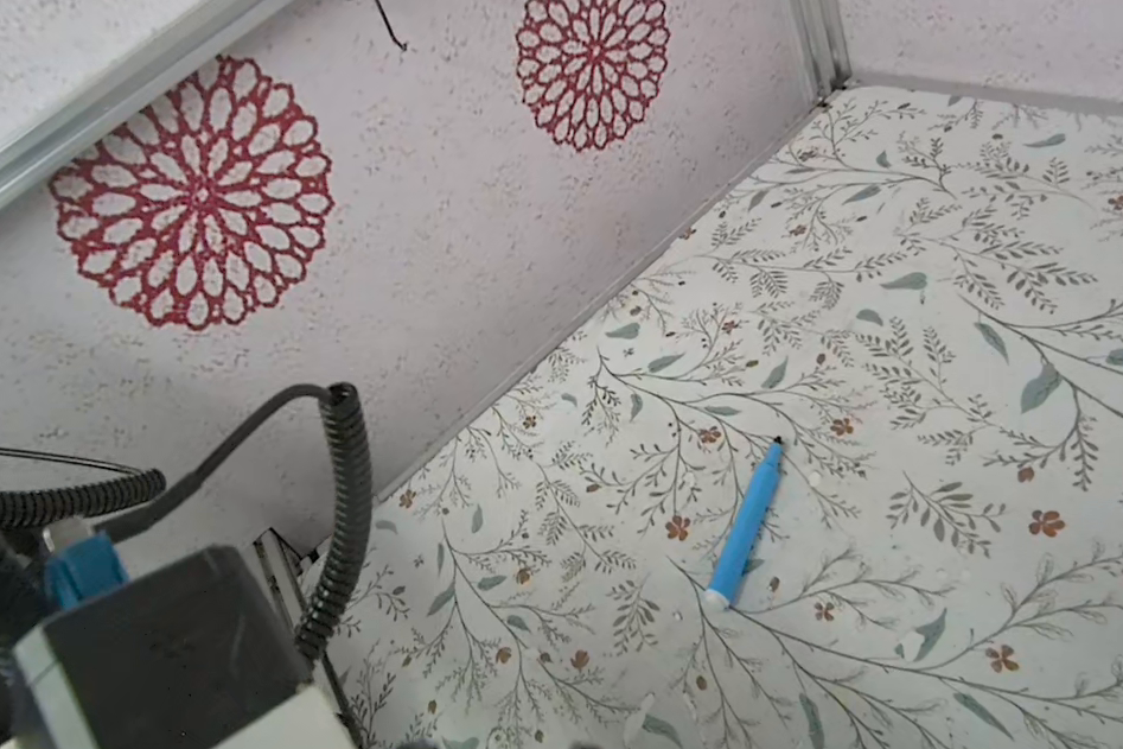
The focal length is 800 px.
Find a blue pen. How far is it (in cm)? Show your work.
Location: (745, 527)
Edge pixels: (717, 606), (777, 440)
Span in the image = sqrt((777 - 717)^2 + (606 - 440)^2) = 177 px
Real span ≈ 11.7 cm
Distance = focal length * real span / span in the image = 800 * 11.7 / 177 = 52.9 cm
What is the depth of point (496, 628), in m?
0.550
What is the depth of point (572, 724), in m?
0.478
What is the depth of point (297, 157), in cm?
64.8
